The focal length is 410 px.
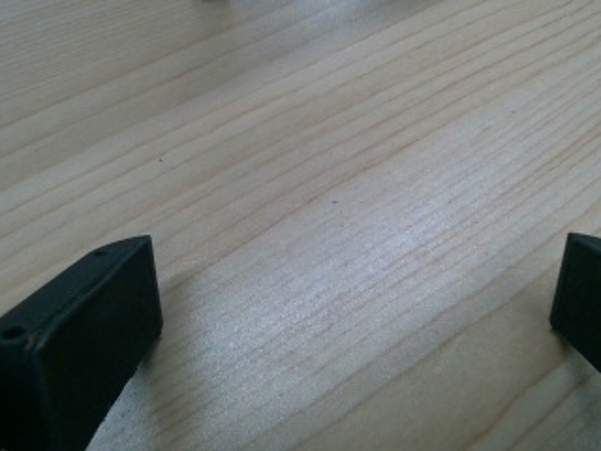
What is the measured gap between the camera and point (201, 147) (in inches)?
6.20

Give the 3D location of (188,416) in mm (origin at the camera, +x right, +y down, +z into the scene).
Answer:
(-32, 54, 116)

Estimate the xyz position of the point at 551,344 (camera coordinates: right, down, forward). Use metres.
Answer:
(0.075, 0.036, 0.119)

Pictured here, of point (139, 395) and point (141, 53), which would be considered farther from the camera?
point (141, 53)

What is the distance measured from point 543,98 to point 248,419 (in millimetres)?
165

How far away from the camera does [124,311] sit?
0.082 m

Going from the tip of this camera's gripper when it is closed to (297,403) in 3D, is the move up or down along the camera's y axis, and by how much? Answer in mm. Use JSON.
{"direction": "down", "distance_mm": 43}

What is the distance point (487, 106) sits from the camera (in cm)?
16.4

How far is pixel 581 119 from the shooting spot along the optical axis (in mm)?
159

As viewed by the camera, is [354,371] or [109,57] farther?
[109,57]

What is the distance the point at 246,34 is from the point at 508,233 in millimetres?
140

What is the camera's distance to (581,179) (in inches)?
5.77

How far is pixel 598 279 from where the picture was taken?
80 millimetres

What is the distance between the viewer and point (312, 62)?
177mm

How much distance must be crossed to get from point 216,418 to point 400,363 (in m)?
0.055

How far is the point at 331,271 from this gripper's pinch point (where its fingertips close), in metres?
0.022

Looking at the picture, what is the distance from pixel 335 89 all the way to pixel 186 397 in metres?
0.127

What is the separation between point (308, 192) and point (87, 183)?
8.2 cm

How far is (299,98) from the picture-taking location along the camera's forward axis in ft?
0.549

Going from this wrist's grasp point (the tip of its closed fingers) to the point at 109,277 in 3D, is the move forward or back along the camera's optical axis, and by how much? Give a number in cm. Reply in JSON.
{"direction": "back", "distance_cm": 3.7}

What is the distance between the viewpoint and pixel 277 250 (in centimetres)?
13.7

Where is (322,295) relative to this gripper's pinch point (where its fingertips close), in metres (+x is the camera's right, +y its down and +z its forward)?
(-0.006, 0.015, 0.017)

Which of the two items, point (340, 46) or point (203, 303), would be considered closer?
point (203, 303)

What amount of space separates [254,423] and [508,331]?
81 millimetres

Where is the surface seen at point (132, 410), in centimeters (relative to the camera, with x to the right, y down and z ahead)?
(-4.0, 4.4, 9.8)
